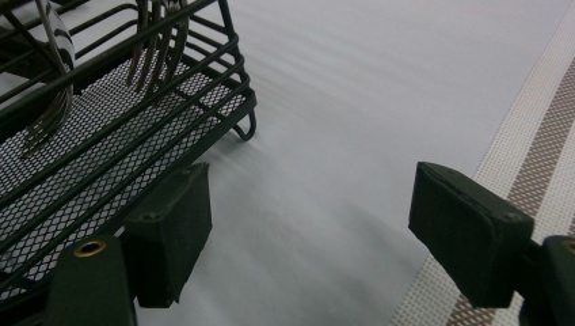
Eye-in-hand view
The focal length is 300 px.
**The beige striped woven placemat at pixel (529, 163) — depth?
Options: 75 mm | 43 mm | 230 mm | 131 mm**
131 mm

